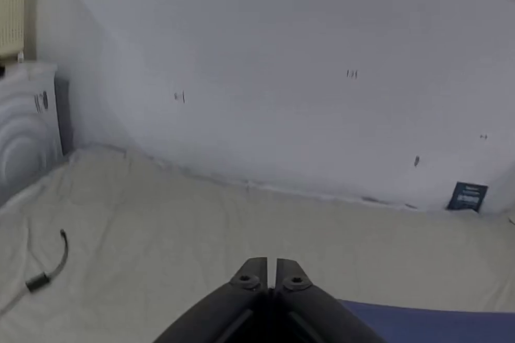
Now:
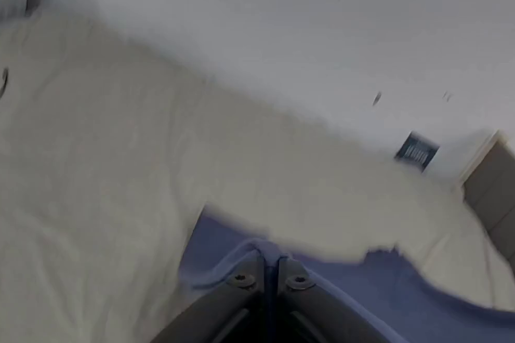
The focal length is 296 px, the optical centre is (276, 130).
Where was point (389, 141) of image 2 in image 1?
[438, 196]
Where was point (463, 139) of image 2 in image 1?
[509, 169]
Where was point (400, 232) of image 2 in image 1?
[463, 288]
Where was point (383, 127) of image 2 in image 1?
[428, 184]
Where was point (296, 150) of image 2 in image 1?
[350, 242]
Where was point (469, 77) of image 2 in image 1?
[499, 110]
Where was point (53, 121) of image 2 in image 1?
[121, 278]
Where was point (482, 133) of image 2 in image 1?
out of view
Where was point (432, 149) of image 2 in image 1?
[482, 189]
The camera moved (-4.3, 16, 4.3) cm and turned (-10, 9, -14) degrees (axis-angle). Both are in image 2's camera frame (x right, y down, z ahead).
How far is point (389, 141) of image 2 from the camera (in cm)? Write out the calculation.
Match in image 1: (438, 196)
Lens distortion: too large to triangulate
Estimated depth ≈ 121.7 cm
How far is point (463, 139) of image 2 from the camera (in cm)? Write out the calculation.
Match in image 1: (509, 169)
Lens distortion: too large to triangulate
Estimated depth ≈ 118.3 cm
